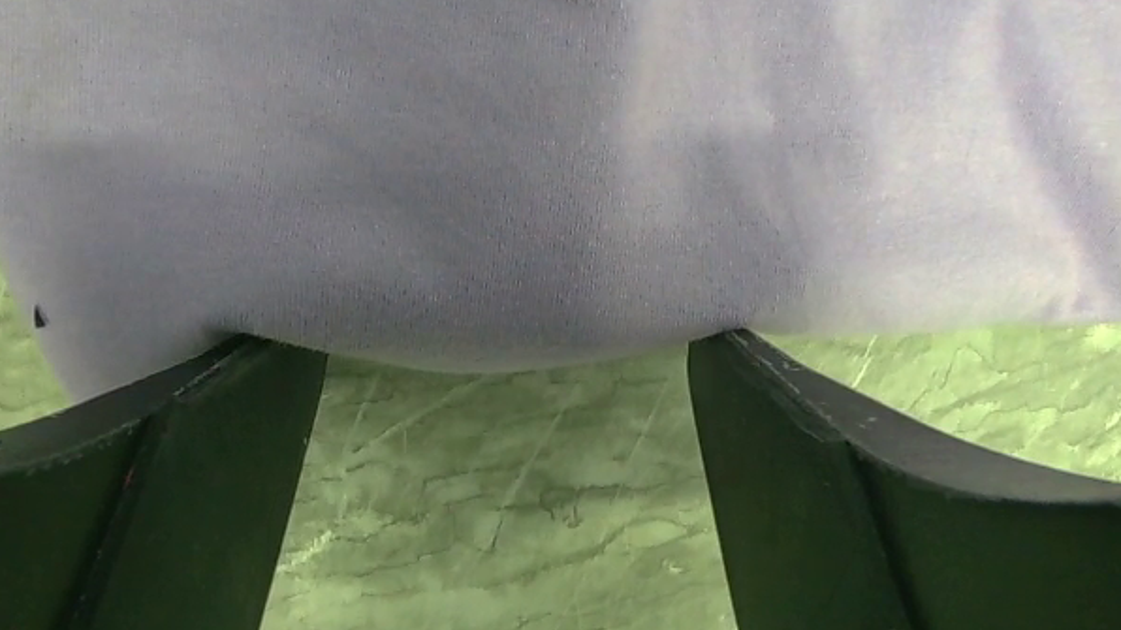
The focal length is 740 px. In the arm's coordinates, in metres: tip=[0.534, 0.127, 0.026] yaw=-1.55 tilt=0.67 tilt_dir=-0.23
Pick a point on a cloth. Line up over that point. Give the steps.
Cloth: pixel (467, 72)
Spot straight below the gripper: (504, 319)
Gap right in the image ≈ -0.007 m
Gap up in the image ≈ 0.049 m
Image right, in the arm's axes = (cos(yaw), sin(yaw)) = (cos(-1.55), sin(-1.55)) = (0.021, -1.000)
Image up, in the arm's axes = (-sin(yaw), cos(yaw)) = (1.000, 0.021)
Move = gap right * image right + gap up * image up = -0.007 * (0.021, -1.000) + 0.049 * (1.000, 0.021) = (0.049, 0.008) m
Target = tip + move = (0.534, 0.127) + (0.049, 0.008) = (0.583, 0.135) m
Distance to move = sqrt(0.049^2 + 0.008^2) = 0.050 m
Lined up before the move (within 0.02 m)? 0.050 >= 0.02, so no
